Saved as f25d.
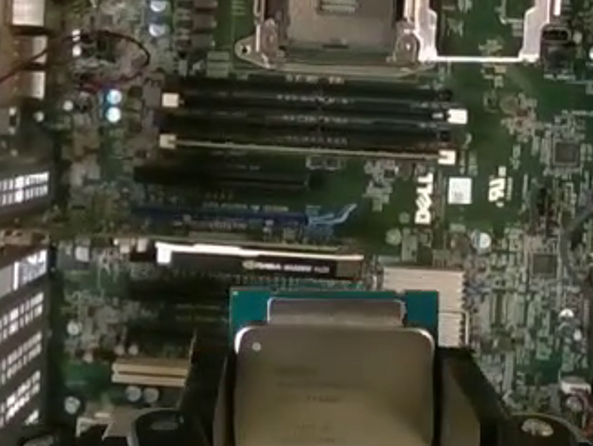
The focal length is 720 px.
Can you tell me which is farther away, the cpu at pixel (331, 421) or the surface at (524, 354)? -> The surface at (524, 354).
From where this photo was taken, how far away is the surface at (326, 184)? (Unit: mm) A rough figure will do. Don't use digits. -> Three hundred seventy-seven millimetres.
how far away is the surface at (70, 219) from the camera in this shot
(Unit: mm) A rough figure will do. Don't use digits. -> Three hundred seventy-nine millimetres.
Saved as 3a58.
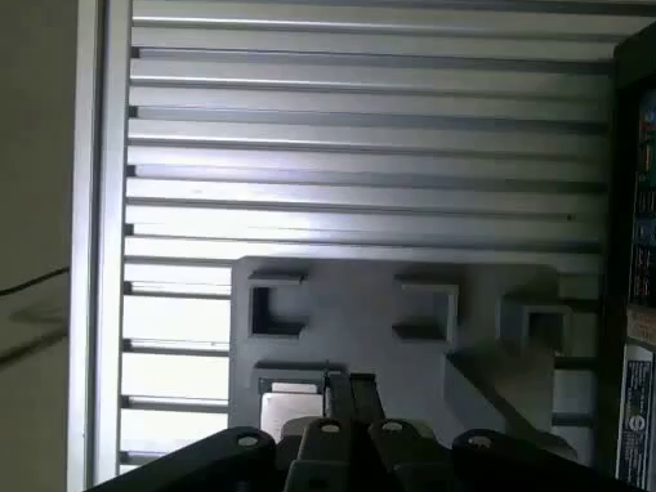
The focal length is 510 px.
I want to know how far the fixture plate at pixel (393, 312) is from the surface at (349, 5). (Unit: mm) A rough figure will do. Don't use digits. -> Two hundred six millimetres.
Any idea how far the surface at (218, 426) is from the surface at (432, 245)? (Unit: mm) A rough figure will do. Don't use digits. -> One hundred ninety-two millimetres.
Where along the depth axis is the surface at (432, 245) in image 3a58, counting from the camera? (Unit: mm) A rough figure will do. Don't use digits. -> Three hundred forty-six millimetres.
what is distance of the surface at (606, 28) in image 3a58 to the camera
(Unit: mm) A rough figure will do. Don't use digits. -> Three hundred thirty-nine millimetres.
